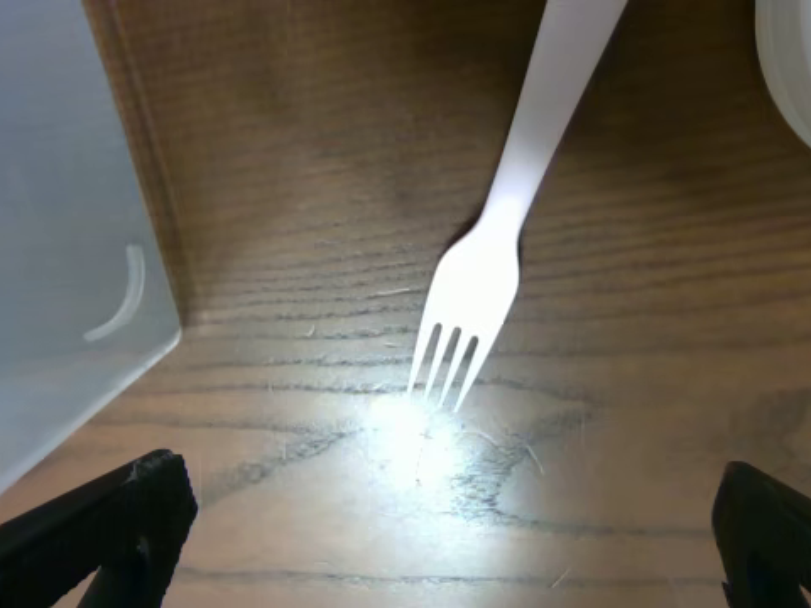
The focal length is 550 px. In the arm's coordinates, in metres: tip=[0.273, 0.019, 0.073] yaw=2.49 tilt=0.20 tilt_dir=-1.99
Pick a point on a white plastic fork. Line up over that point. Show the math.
White plastic fork: pixel (477, 272)
Spot straight below the gripper: (457, 347)
Error right in the image ≈ 0.006 m
Error up in the image ≈ 0.025 m
Image right, in the arm's axes = (cos(yaw), sin(yaw)) = (cos(2.49), sin(2.49)) = (-0.795, 0.606)
Image up, in the arm's axes = (-sin(yaw), cos(yaw)) = (-0.606, -0.795)
Move = error right × image right + error up × image up = 0.006 × (-0.795, 0.606) + 0.025 × (-0.606, -0.795) = (-0.020, -0.016) m
Target = tip + move = (0.273, 0.019) + (-0.020, -0.016) = (0.253, 0.003) m
Length of the move = √((-0.020)² + (-0.016)²) = 0.026 m
Lined up to begin with (within 0.02 m)? 0.026 ≥ 0.02, so no
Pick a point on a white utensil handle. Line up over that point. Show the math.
White utensil handle: pixel (560, 73)
Spot straight below the gripper: (457, 347)
Error right in the image ≈ 0.027 m
Error up in the image ≈ 0.081 m
Image right, in the arm's axes = (cos(yaw), sin(yaw)) = (cos(2.49), sin(2.49)) = (-0.795, 0.606)
Image up, in the arm's axes = (-sin(yaw), cos(yaw)) = (-0.606, -0.795)
Move = error right × image right + error up × image up = 0.027 × (-0.795, 0.606) + 0.081 × (-0.606, -0.795) = (-0.071, -0.048) m
Target = tip + move = (0.273, 0.019) + (-0.071, -0.048) = (0.202, -0.029) m
Length of the move = √((-0.071)² + (-0.048)²) = 0.086 m
Lined up to begin with (within 0.02 m)? 0.086 ≥ 0.02, so no
